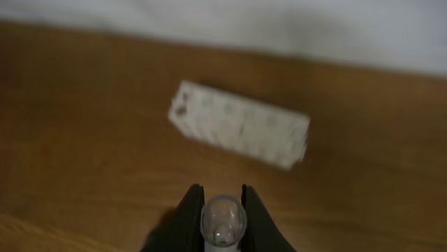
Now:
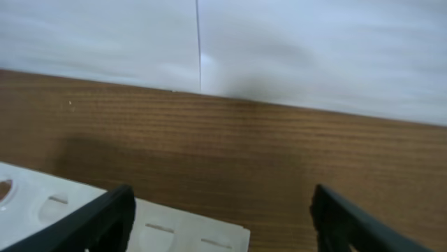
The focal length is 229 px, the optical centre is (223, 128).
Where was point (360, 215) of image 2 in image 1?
on the gripper
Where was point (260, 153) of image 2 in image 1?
[309, 109]
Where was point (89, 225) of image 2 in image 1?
on the gripper
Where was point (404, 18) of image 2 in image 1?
[404, 33]
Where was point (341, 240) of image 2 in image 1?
on the gripper
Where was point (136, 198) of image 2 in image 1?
on the gripper
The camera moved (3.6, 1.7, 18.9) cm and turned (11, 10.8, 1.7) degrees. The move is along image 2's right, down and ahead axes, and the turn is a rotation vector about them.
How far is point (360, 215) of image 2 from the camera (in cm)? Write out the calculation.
In image 1: it moves with the camera, so can't triangulate
Estimated depth ~ 7.0 cm
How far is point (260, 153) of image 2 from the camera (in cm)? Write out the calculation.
In image 1: (309, 109)
Lens distortion: small
Corrected for the turn = (309, 109) rotated by (-11, -10.8, -1.7) degrees = (263, 151)
Shift in x = 263 - 260 = 3 px, too small to triangulate
Estimated depth ~ 24.7 cm
